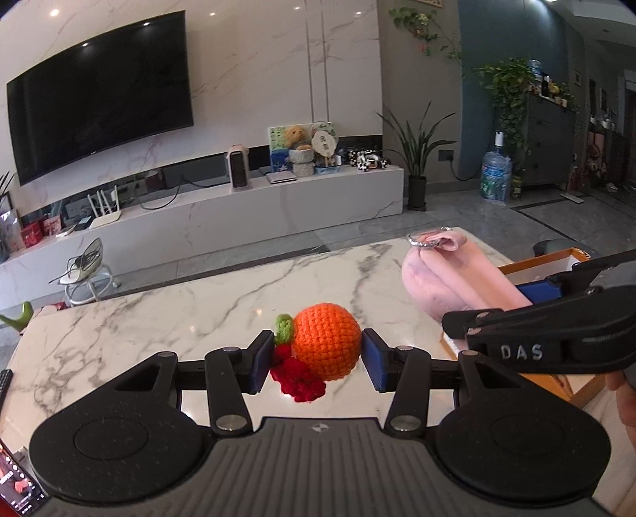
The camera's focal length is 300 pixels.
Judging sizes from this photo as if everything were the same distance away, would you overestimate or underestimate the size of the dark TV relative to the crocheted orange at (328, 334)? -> underestimate
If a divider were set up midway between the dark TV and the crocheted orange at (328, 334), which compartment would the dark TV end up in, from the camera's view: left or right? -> left
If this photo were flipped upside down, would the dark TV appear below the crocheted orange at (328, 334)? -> yes
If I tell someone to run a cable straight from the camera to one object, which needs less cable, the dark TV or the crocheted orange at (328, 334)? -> the crocheted orange
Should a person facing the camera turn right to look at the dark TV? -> yes
